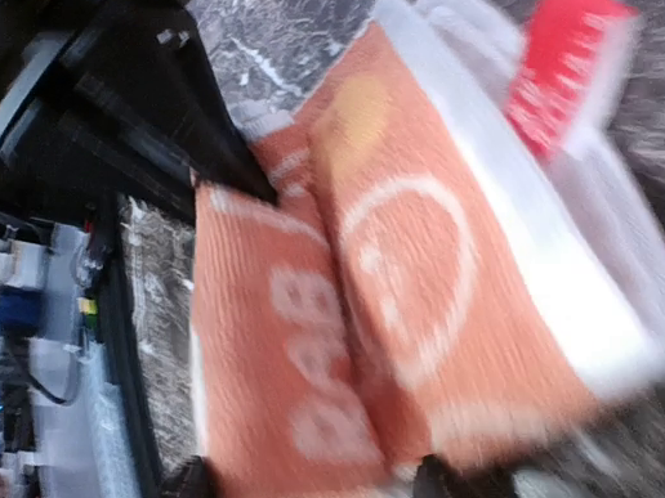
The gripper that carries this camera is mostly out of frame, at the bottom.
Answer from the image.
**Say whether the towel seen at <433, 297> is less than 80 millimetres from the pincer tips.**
yes

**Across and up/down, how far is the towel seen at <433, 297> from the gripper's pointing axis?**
right by 26 millimetres, then up by 38 millimetres

